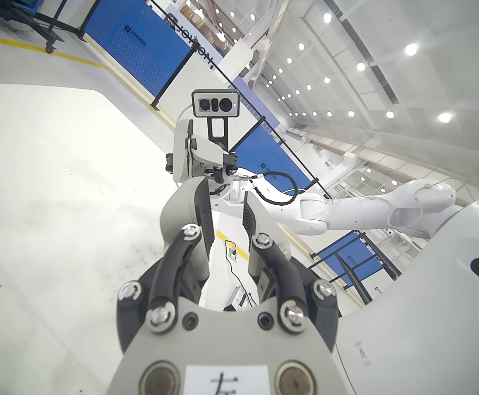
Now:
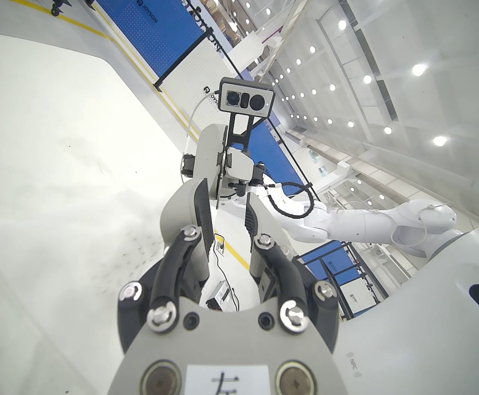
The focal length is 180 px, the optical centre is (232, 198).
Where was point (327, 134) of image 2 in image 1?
[329, 127]
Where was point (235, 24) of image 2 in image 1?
[222, 34]
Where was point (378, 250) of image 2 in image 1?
[399, 237]
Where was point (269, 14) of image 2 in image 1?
[254, 19]
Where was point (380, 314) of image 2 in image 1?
[384, 302]
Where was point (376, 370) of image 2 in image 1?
[384, 357]
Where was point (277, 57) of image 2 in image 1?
[268, 60]
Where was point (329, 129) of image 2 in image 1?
[330, 122]
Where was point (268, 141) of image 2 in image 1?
[268, 143]
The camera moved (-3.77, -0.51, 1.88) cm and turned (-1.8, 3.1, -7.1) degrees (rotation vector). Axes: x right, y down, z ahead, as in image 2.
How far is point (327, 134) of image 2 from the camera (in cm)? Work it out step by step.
Same point in image 1: (329, 127)
Lens distortion: small
With the camera's turn undone = (329, 127) rotated by (1.8, -3.1, 7.1) degrees = (326, 134)
Disparity in x = 326 - 327 = -1 px, too small to triangulate
Depth by eye ~ 664.3 cm
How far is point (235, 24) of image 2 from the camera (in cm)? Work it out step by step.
Same point in image 1: (222, 34)
Lens distortion: too large to triangulate
Depth by eye ~ 555.1 cm
